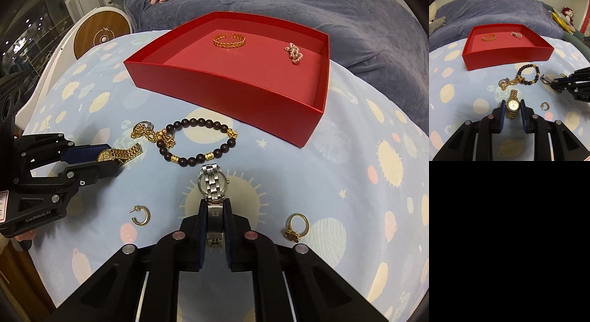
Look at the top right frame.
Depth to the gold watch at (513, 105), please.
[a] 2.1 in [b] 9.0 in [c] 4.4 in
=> [c]
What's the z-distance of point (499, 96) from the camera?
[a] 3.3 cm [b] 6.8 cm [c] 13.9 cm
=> [c]
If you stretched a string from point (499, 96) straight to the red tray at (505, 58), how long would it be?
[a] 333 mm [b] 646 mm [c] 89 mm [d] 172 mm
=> [c]
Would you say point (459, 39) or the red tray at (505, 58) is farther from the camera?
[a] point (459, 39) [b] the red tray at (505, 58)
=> [a]
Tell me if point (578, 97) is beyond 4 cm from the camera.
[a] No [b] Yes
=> [b]
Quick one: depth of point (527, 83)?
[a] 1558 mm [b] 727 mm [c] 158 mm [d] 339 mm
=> [c]
